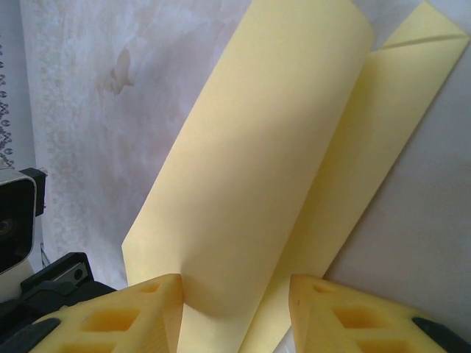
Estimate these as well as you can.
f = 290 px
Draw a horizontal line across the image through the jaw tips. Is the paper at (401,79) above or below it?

above

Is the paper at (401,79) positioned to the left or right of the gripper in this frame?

right

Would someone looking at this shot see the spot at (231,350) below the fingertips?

yes

